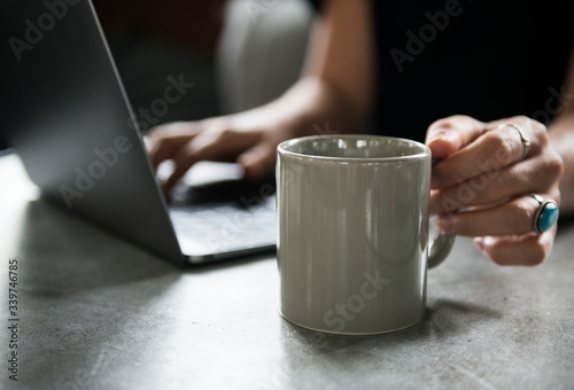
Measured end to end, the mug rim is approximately 83 mm.
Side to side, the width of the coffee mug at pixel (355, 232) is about 89 mm.
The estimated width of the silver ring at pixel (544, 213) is 19 mm.
